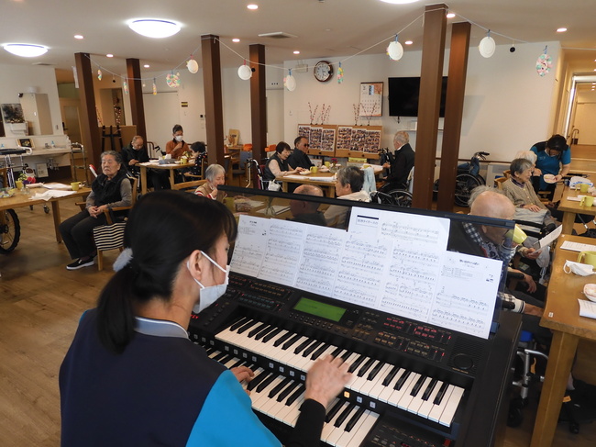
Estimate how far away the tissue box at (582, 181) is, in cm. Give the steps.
Edges: (568, 184), (593, 184)
Real size ≈ 29.5 cm
Size in the image = 593 - 568 = 25 px
Focal length ≈ 410 px
Distance from the camera = focal length * real size / size in the image = 410 * 29.5 / 25 = 483.8 cm
